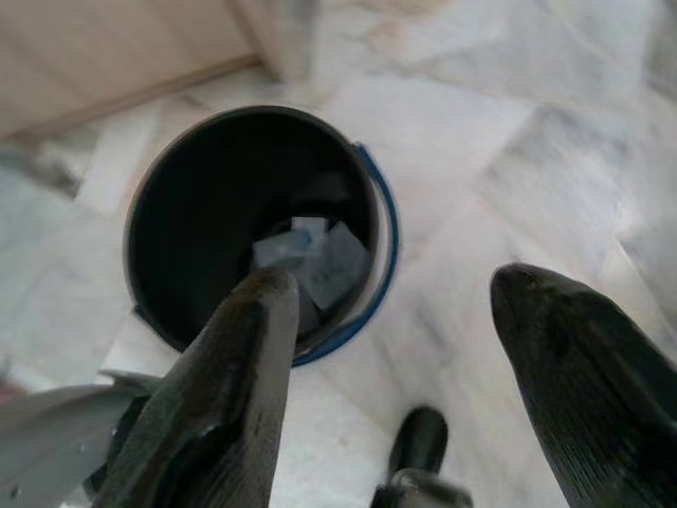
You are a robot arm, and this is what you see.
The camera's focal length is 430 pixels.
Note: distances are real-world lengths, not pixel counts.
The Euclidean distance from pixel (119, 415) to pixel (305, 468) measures 42.5 centimeters.
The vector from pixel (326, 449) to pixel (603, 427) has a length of 65.7 centimeters.
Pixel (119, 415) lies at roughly 30.6 centimeters from the camera.
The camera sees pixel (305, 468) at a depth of 65.7 centimeters.
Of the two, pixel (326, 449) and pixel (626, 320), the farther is pixel (326, 449).
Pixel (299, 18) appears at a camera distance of 86.0 centimeters.
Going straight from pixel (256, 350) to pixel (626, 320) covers 5.8 centimeters.
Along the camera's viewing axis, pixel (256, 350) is 6.5 centimeters out.
